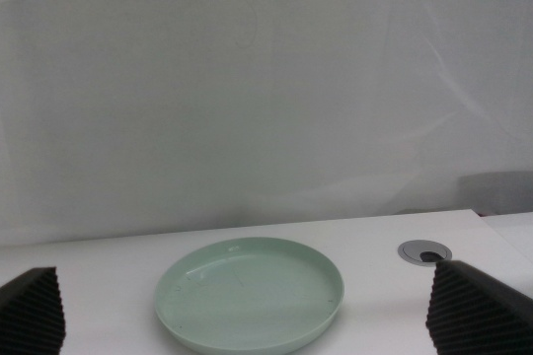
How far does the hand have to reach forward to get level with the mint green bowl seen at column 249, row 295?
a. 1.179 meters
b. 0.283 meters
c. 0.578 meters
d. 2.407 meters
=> b
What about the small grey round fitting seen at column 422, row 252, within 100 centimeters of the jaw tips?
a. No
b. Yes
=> b
